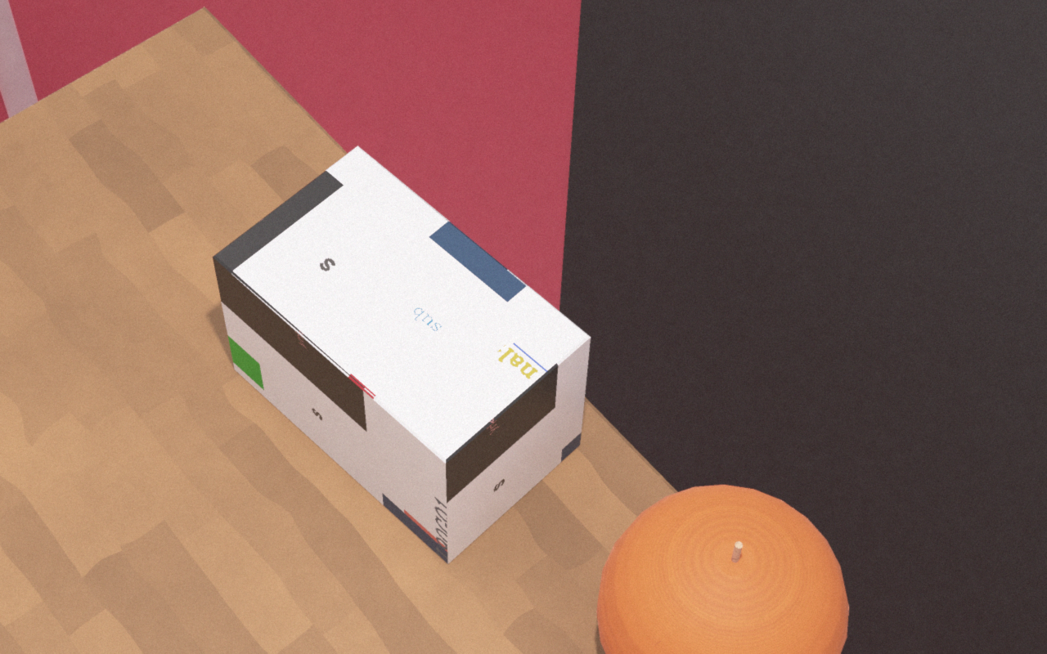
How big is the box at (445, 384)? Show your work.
Real size: about 13.8 cm
Edge pixels: (263, 217), (545, 475)
Apparent size = sqrt((545 - 263)^2 + (475 - 217)^2) = 382 px
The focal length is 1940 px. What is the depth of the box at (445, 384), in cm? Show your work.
Depth = focal length * real size / apparent size = 1940 * 13.8 / 382 = 70.1 cm
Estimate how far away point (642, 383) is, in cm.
128.8
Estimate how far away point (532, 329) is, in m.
0.662
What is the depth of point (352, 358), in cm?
65.4
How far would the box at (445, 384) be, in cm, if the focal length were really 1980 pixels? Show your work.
Depth = focal length * real size / apparent size = 1980 * 13.8 / 382 = 71.5 cm
